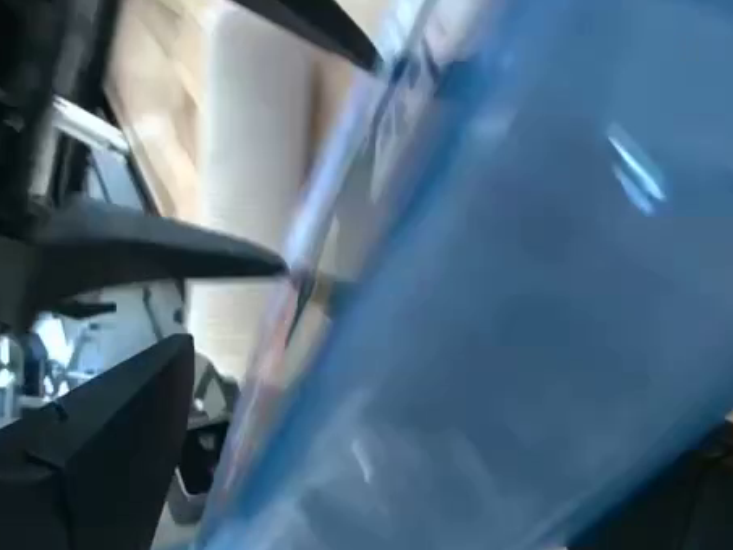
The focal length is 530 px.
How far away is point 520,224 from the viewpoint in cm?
6.6

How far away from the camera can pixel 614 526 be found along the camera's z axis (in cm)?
7.8

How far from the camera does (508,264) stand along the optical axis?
0.067m

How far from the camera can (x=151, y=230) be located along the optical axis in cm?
15.0

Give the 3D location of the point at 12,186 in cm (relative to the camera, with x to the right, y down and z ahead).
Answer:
(-9.8, -2.5, 13.6)

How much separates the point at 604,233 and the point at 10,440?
0.244ft

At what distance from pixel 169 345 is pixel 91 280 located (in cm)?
6.5

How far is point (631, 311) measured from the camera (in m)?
0.066

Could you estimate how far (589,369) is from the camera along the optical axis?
0.227ft

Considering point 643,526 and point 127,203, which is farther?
point 127,203

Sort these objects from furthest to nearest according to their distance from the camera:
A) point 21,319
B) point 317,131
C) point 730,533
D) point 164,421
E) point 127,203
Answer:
point 127,203
point 317,131
point 21,319
point 164,421
point 730,533

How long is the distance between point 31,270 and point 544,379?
0.449 feet

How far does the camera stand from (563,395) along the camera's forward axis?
7.1 centimetres

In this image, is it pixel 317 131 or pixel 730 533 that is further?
pixel 317 131

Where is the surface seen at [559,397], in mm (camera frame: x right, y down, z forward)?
(25, 16, 71)

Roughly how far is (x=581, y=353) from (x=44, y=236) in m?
0.138

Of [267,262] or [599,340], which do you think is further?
[267,262]

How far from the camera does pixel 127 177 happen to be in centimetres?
47.4

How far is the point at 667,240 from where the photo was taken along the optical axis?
63mm

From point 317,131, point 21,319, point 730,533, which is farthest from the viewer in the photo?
point 317,131

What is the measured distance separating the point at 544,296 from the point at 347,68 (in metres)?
0.200

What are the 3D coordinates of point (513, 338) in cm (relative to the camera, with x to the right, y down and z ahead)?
(1.9, 0.8, 7.0)
